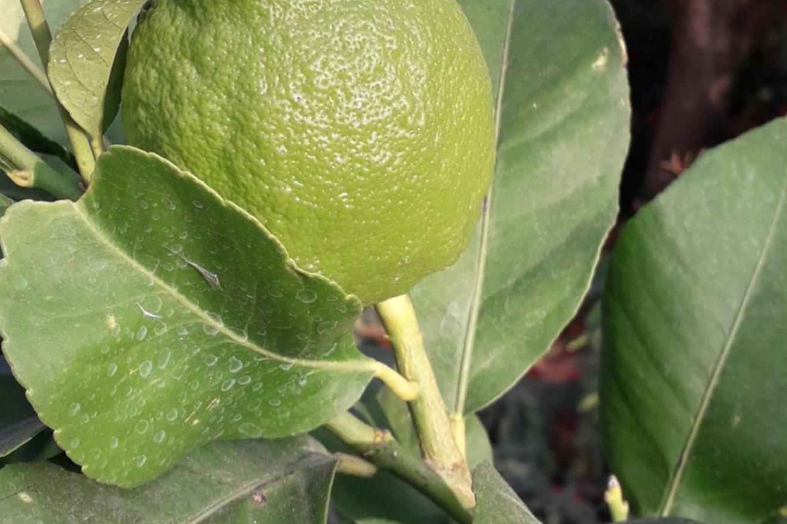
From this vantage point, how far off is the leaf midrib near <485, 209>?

302 mm.

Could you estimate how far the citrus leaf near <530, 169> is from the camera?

300 mm.

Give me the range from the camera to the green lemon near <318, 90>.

205 mm.

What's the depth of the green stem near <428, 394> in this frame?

257 mm.

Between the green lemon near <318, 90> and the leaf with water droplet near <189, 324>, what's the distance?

41 mm.

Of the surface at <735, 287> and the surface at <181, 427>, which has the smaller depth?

The surface at <181, 427>.

